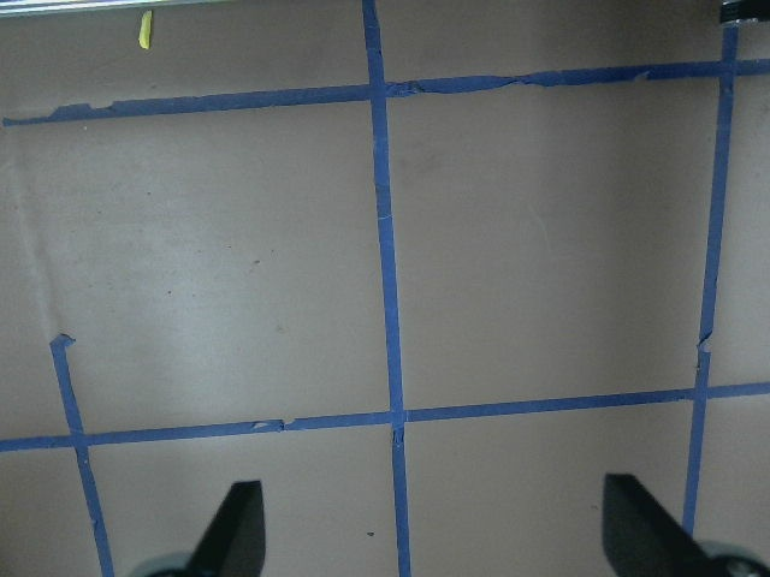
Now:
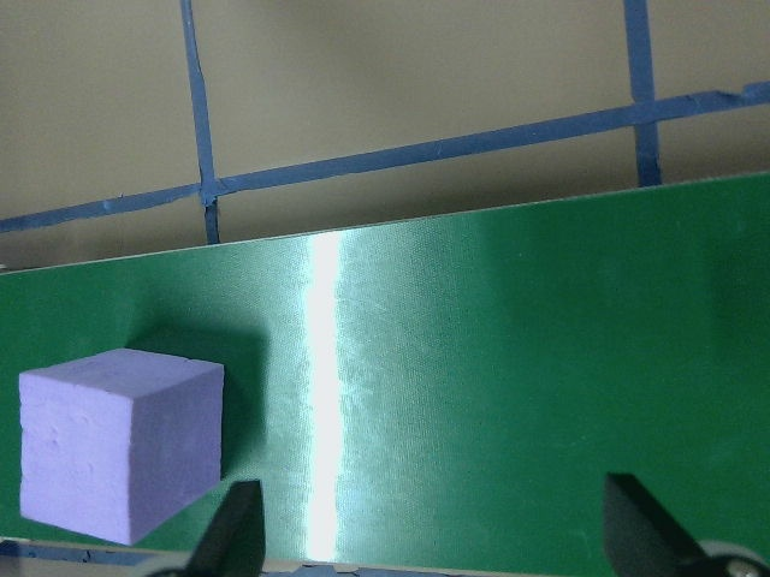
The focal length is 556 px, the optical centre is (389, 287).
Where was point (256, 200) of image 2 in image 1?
out of view
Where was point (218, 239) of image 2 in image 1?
out of view
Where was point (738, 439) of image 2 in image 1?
out of view
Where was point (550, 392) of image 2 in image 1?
out of view
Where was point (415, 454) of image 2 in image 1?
out of view
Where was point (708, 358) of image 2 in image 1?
out of view
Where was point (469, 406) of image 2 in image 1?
out of view
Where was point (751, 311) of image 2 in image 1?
out of view
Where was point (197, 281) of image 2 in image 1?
out of view
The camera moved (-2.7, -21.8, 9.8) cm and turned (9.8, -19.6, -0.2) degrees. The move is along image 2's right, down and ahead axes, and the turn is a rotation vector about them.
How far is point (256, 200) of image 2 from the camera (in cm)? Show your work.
Same point in image 1: out of view, so can't triangulate
Depth ≈ 33.0 cm
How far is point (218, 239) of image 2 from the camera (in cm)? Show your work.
Same point in image 1: out of view, so can't triangulate
Depth ≈ 34.0 cm
